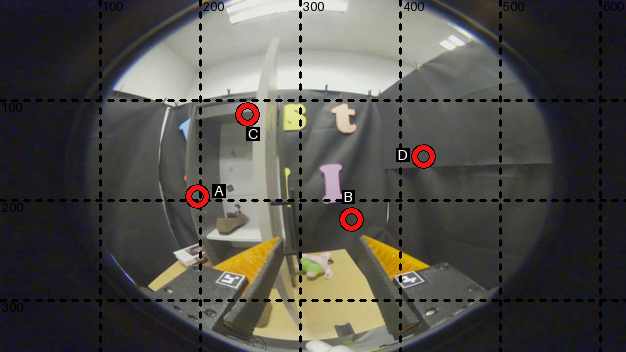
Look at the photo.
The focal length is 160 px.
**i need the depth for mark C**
55.2 cm

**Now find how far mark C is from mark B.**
103.3 cm

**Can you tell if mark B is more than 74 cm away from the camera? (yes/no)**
Yes

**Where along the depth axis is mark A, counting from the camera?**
52.0 cm

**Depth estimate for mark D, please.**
77.5 cm

